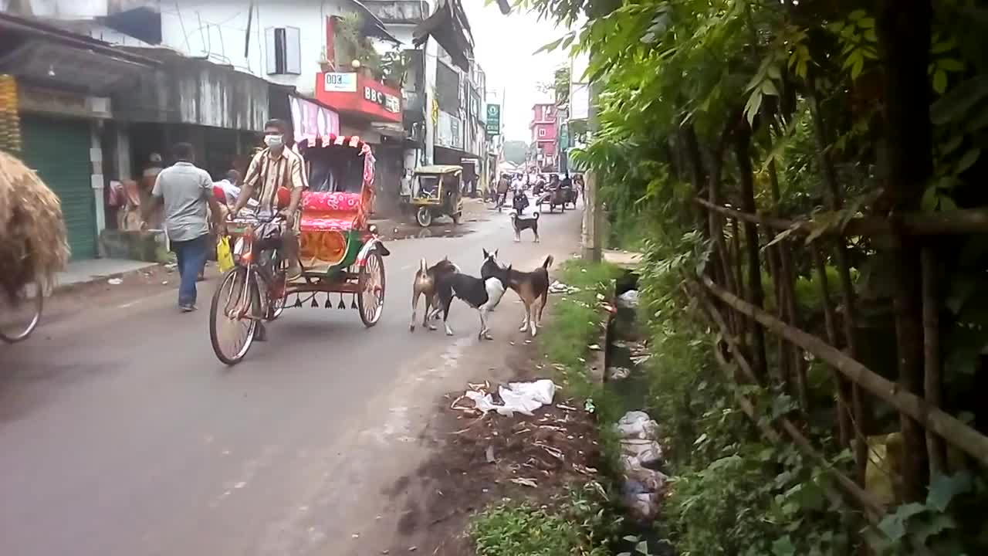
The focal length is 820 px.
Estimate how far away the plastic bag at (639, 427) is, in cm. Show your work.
Endpoints: (616, 426), (658, 426)
Real span ~ 32.0 cm
Apparent span = 658 - 616 = 42 px
Distance from the camera = focal length * real span / apparent span = 820 * 32.0 / 42 = 624.8 cm
